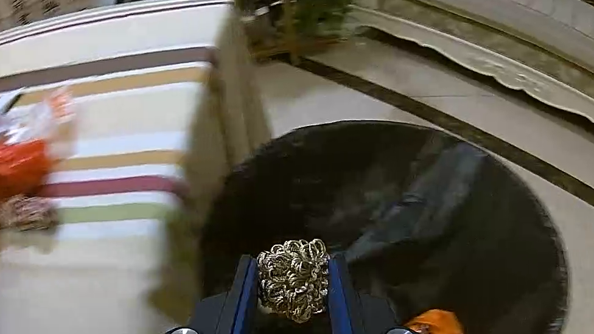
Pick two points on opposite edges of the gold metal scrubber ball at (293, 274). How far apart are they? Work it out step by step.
Actual span ≈ 2.7 cm
Edges: (293, 240), (293, 321)
Apparent span = 321 − 240 = 81 px
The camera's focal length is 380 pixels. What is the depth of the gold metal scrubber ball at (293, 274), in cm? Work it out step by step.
Depth = focal length × actual span ÷ apparent span = 380 × 2.7 ÷ 81 = 12.7 cm
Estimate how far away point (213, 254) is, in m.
0.248
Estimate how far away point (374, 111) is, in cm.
129.9
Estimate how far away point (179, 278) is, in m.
0.176
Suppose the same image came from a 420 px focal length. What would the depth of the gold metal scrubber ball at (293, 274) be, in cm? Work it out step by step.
Depth = focal length × actual span ÷ apparent span = 420 × 2.7 ÷ 81 = 14.0 cm
